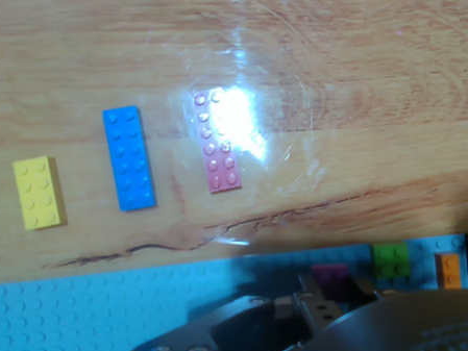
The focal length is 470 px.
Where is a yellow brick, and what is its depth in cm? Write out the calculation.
Position in the image: (41, 201)
Edges: (33, 158), (46, 226)
Span in pixels = sqrt((46 - 33)^2 + (226 - 158)^2) = 69 px
Actual span: about 3.3 cm
Distance from the camera = focal length * actual span / span in pixels = 470 * 3.3 / 69 = 22.5 cm
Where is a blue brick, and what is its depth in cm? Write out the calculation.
Position in the image: (131, 171)
Edges: (120, 108), (138, 209)
Span in pixels = sqrt((138 - 120)^2 + (209 - 108)^2) = 103 px
Actual span: about 4.8 cm
Distance from the camera = focal length * actual span / span in pixels = 470 * 4.8 / 103 = 21.9 cm
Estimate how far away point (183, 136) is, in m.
0.234
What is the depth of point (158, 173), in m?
0.234
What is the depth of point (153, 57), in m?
0.233
